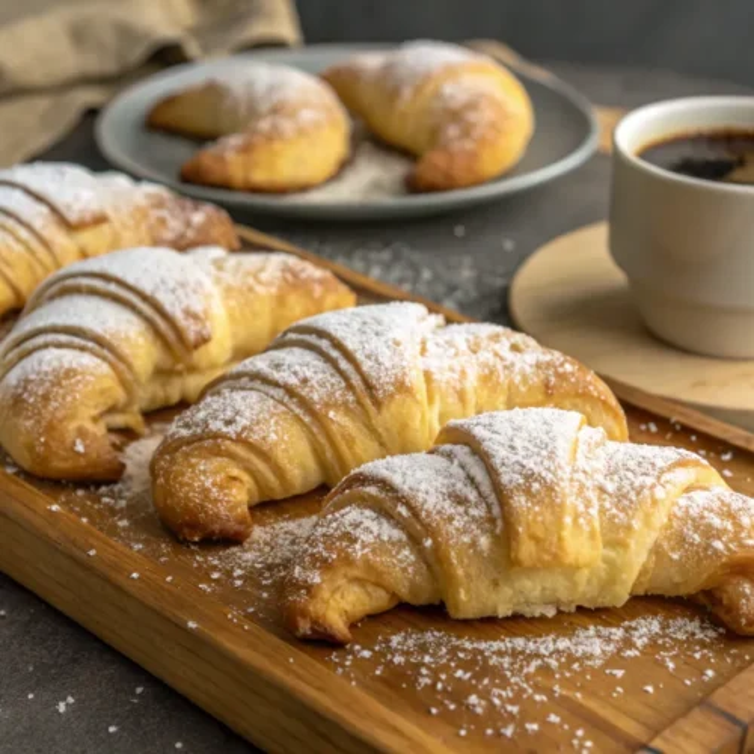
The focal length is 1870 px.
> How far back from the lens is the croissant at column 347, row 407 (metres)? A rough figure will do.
0.53
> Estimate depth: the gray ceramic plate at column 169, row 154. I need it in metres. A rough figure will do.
0.79
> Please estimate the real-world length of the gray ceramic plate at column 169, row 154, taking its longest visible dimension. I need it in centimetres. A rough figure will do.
21
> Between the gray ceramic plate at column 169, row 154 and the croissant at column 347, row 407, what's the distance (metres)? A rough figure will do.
0.29
